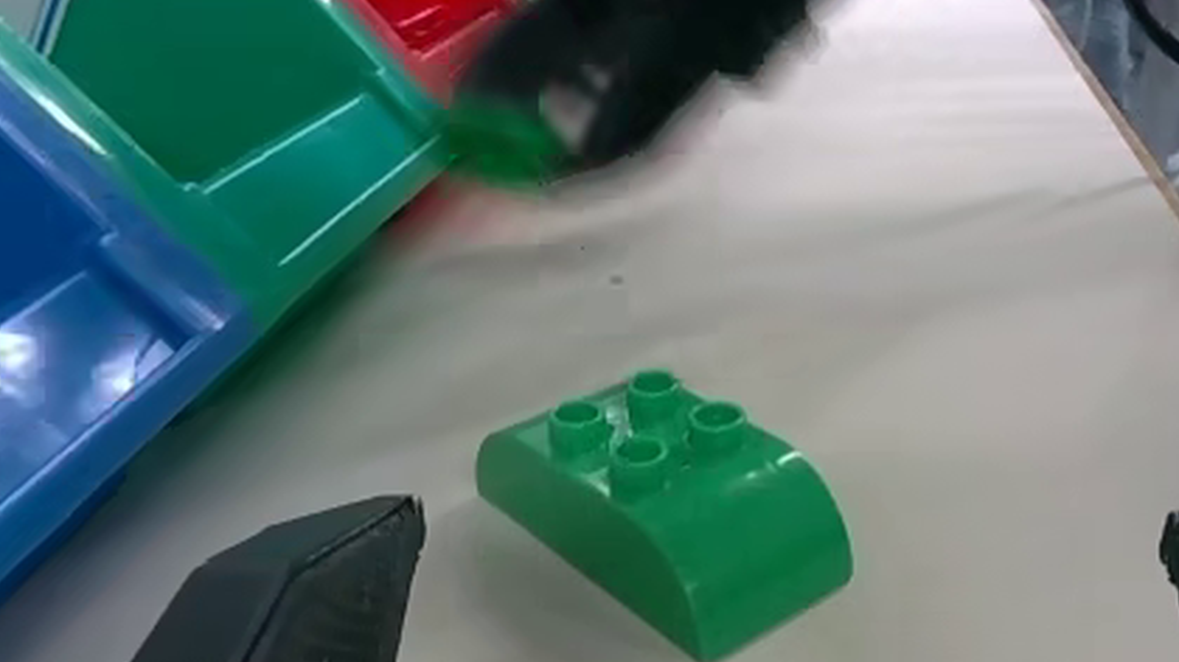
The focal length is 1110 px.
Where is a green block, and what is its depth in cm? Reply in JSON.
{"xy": [691, 511], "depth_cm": 16.7}
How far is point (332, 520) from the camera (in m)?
0.09
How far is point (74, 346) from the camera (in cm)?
16.7
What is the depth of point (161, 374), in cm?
17.6
